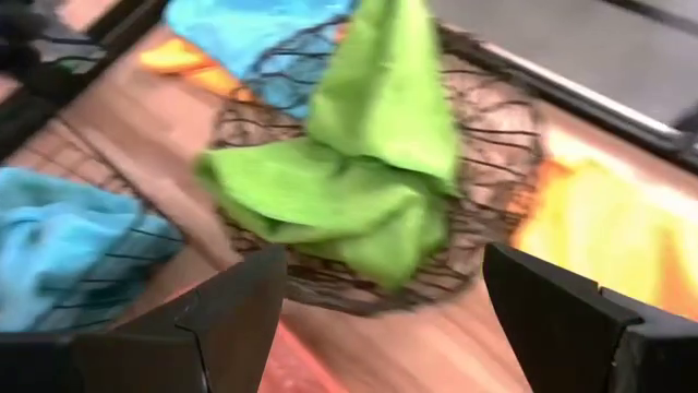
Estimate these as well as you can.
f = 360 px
Query: Which side edge of the image, right or left, would the blue towel seen at (69, 223) reach if pushed sideways along the longest route out?
Result: right
Query: Going by the picture, should the blue towel seen at (69, 223) be shifted right or left to make it less off-centre?
Result: right
